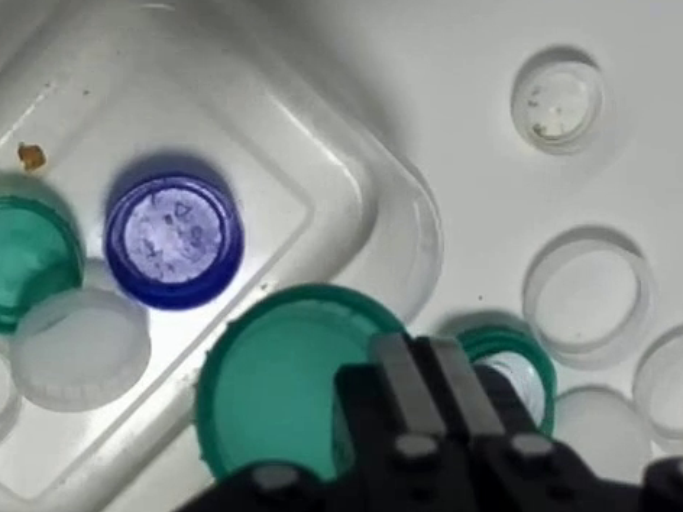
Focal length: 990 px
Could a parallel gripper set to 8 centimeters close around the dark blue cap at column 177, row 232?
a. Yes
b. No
a. Yes
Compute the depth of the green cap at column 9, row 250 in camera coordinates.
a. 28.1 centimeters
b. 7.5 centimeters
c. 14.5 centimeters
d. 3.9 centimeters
a. 28.1 centimeters
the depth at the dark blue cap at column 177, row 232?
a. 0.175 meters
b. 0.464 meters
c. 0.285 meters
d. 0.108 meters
c. 0.285 meters
